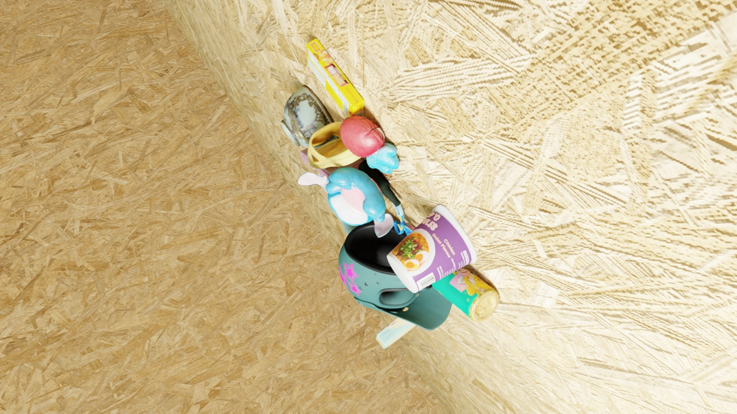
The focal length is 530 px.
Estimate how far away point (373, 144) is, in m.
0.927
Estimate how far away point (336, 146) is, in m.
1.081
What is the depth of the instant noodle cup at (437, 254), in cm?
93.2
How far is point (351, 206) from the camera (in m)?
1.052
